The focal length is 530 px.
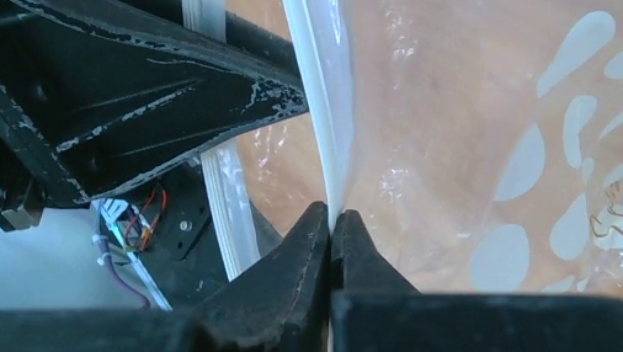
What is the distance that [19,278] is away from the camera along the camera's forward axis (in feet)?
2.209

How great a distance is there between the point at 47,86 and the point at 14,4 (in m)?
0.025

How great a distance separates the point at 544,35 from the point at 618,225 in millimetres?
128

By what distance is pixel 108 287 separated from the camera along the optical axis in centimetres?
56.4

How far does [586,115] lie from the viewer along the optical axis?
309 mm

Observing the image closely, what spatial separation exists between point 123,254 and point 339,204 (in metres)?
0.469

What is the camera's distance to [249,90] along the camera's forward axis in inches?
6.75

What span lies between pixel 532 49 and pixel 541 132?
2.18 inches

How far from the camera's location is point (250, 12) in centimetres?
50.0

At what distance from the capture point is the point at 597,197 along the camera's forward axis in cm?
30.3

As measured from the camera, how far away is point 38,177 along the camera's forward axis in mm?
166

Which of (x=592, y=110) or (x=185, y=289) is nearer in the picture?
(x=592, y=110)

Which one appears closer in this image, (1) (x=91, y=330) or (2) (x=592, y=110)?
(1) (x=91, y=330)

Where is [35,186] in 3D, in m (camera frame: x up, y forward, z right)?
(-0.003, 0.167, -0.083)

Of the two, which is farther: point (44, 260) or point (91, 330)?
point (44, 260)

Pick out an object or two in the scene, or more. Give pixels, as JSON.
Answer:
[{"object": "zipper", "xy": [310, 44]}]

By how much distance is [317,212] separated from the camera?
13.5 cm

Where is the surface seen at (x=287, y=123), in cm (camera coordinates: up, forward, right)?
(4.5, 45.3, -1.9)
